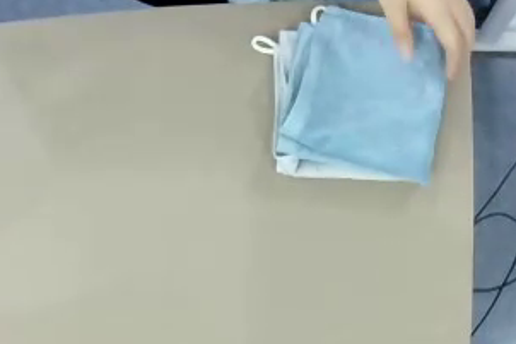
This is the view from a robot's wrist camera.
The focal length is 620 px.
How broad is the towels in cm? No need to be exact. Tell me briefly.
roughly 20 centimeters
